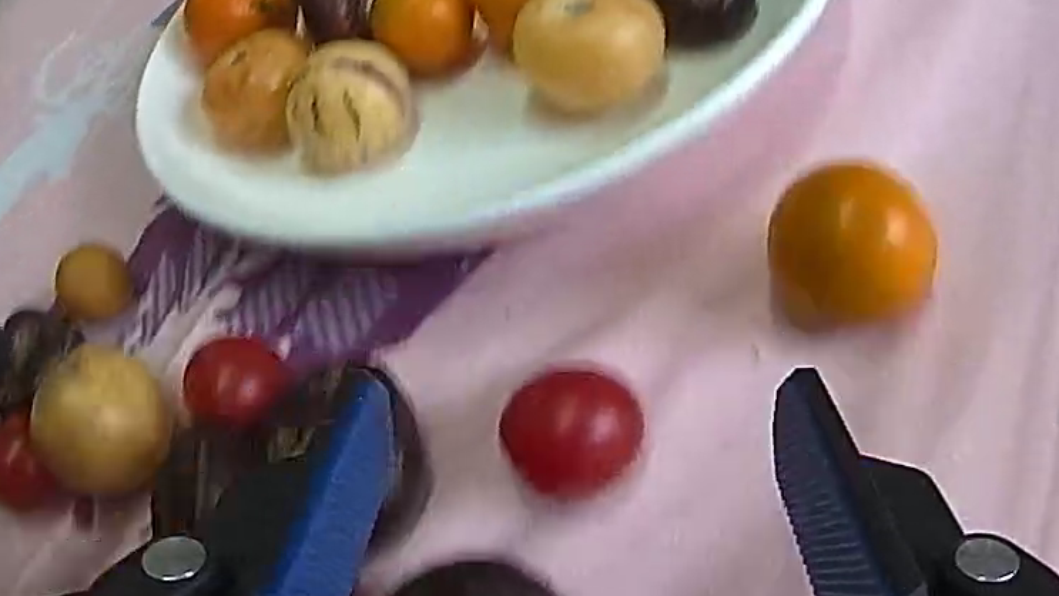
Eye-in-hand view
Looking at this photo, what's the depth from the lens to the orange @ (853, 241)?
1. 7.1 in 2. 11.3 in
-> 1
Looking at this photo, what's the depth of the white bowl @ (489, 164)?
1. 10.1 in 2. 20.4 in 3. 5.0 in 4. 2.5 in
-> 1
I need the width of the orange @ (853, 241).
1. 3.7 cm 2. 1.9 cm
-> 1
